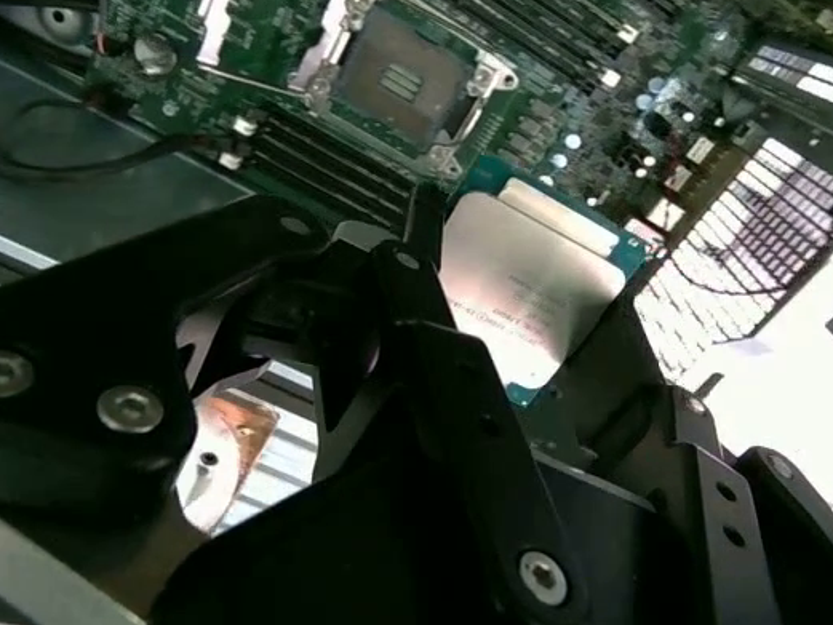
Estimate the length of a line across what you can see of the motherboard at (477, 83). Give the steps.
Actual size ≈ 32.6 cm
Endpoints: (87, 83), (726, 83)
Apparent size = 726 − 87 = 639 px
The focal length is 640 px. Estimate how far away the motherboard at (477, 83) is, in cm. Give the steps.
Depth = focal length × actual size / apparent size = 640 × 32.6 / 639 = 32.7 cm
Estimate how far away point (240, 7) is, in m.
0.304
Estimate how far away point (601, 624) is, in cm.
7.0
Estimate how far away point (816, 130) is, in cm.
26.2
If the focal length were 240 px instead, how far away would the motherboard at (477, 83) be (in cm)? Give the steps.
Depth = focal length × actual size / apparent size = 240 × 32.6 / 639 = 12.2 cm
